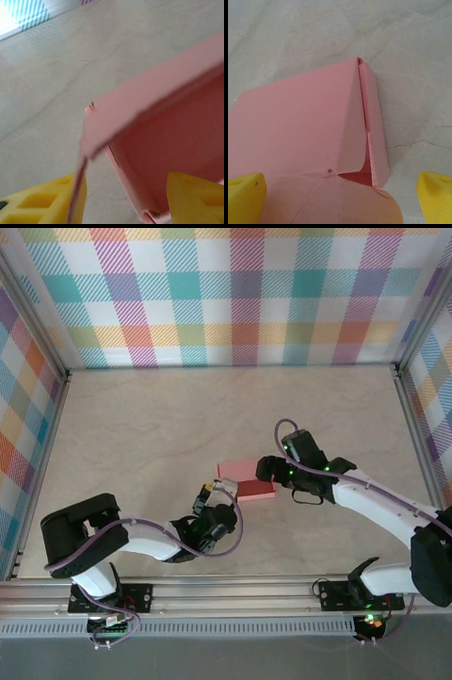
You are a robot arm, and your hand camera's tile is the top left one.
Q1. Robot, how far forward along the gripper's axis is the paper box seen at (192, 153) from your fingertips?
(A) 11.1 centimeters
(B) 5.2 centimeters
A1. B

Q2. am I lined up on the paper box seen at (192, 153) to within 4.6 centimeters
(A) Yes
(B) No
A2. B

